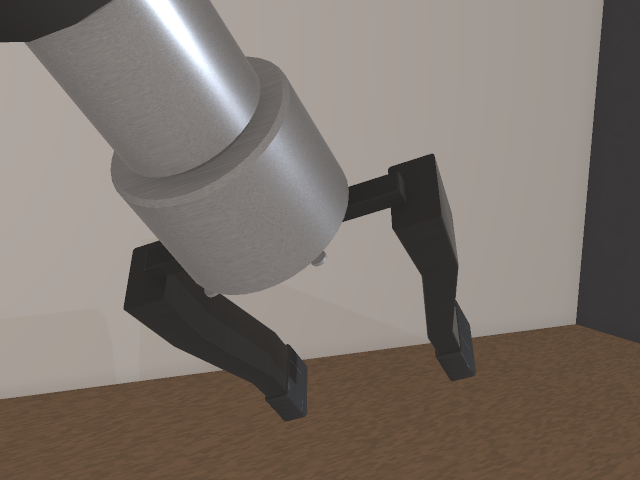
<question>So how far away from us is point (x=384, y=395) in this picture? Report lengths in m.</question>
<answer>3.70 m</answer>
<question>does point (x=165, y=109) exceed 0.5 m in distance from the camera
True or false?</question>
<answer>False</answer>
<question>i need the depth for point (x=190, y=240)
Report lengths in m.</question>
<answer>0.26 m</answer>
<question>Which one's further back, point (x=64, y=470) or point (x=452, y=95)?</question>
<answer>Point (x=452, y=95)</answer>
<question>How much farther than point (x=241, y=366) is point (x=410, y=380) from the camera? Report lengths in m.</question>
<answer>3.57 m</answer>
